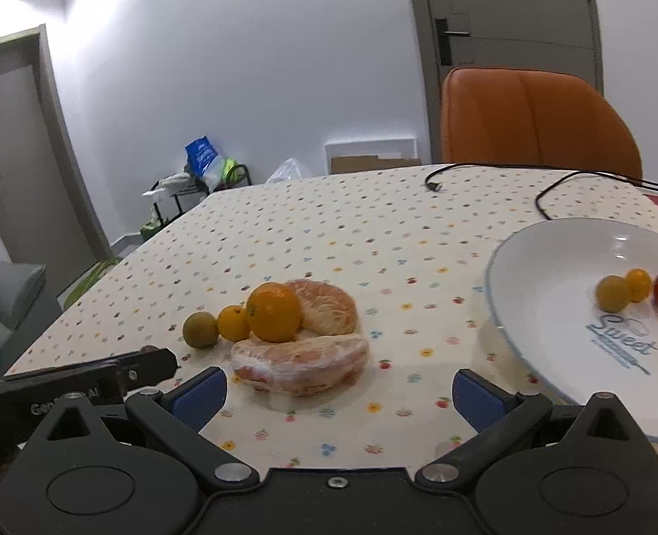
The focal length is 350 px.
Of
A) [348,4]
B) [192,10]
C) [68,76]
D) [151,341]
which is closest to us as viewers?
[151,341]

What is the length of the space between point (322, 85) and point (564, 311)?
1687 millimetres

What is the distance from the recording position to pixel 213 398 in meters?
0.12

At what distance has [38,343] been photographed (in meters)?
0.29

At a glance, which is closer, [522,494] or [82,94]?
[522,494]

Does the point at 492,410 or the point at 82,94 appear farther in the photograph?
the point at 82,94

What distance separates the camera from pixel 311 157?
1.81 meters

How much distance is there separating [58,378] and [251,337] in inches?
5.83

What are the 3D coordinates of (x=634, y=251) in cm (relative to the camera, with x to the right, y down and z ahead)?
(24.3, -1.7, 20.4)

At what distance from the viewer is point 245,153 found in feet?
6.24

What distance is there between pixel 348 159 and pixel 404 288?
1.55 metres

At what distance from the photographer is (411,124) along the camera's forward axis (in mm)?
1581

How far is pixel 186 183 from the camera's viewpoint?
75.76 inches

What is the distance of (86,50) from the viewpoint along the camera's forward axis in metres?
1.75

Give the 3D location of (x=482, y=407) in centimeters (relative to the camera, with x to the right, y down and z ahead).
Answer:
(4.9, 4.4, 9.9)

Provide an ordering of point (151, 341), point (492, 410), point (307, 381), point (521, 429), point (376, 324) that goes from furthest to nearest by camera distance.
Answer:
point (151, 341) > point (376, 324) > point (307, 381) > point (492, 410) > point (521, 429)

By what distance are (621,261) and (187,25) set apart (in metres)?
2.19

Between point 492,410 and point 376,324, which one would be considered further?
point 376,324

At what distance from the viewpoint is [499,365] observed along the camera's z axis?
0.596ft

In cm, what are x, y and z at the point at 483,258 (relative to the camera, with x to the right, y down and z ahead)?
(12.8, -0.8, 27.6)

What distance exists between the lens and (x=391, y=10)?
4.258 ft

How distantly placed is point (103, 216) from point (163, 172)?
0.77 metres

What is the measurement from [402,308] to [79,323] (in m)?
0.33
